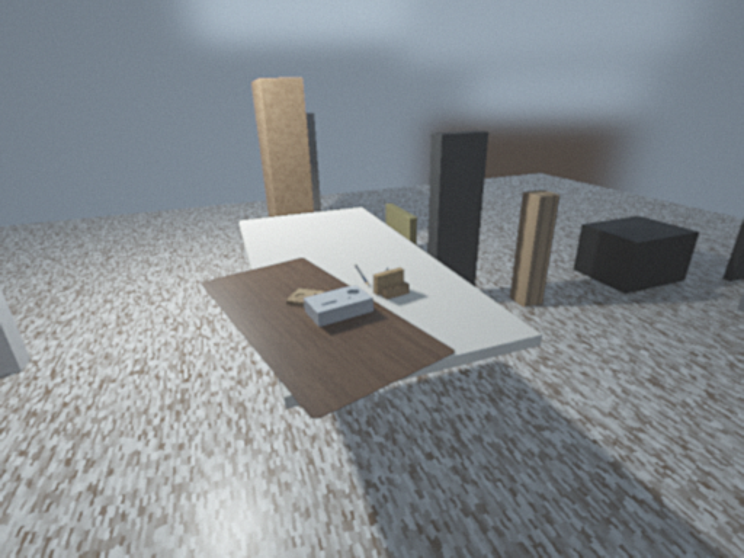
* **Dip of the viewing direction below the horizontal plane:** 24 degrees
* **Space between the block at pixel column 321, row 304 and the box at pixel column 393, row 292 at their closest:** 54mm
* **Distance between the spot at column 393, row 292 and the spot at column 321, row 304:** 188mm
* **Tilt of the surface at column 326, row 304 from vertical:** 85 degrees
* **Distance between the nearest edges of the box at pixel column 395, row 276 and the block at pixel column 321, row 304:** 46mm
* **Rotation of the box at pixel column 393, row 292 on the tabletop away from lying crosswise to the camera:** 29 degrees
